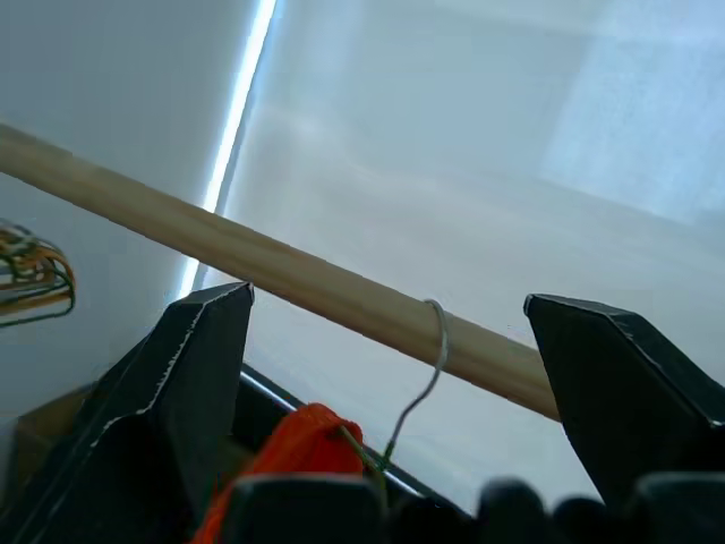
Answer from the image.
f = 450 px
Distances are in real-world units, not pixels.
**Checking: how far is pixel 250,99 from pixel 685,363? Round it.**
Around 106 cm, point to point.

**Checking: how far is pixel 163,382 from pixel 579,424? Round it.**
Around 7 cm, point to point.

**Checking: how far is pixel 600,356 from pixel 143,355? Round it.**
Around 8 cm, point to point.

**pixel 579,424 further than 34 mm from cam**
yes

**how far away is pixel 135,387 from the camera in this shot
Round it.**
It's 6 cm away.

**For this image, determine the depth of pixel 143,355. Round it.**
It's about 7 cm away.

